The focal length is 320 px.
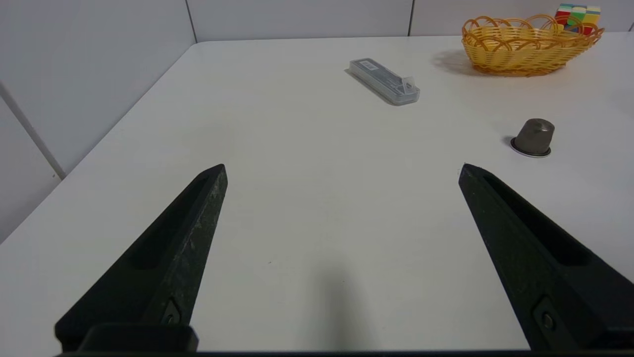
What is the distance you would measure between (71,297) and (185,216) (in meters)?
0.18

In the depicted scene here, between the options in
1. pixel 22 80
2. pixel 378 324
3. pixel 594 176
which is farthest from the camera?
pixel 594 176

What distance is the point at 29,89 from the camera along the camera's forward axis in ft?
0.89

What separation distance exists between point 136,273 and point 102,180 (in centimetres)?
28.3

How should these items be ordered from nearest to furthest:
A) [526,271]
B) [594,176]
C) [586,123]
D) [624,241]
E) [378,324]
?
[526,271], [378,324], [624,241], [594,176], [586,123]

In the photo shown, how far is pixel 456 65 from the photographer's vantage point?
47.5 centimetres

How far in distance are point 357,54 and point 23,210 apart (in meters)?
0.47

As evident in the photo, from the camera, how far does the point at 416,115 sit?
37.1cm

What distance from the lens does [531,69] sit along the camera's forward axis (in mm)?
434

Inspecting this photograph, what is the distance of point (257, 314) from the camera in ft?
0.65

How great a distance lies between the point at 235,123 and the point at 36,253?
8.41 inches

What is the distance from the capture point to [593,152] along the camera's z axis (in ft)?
1.02

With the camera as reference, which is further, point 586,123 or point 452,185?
point 586,123

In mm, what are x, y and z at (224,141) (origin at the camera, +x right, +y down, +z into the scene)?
(-99, -42, 345)

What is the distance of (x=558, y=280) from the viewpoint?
0.07m

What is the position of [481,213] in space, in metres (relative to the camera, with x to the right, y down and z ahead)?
(0.055, 0.011, 0.105)

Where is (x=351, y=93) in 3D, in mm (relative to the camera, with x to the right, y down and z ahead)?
(46, -114, 418)

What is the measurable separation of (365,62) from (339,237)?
0.30 m

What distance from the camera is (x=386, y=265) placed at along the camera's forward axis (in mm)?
223

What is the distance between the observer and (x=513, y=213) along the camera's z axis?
9.1 cm

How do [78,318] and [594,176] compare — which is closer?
[78,318]

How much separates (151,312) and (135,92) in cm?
43.0

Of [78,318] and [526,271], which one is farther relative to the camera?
[526,271]
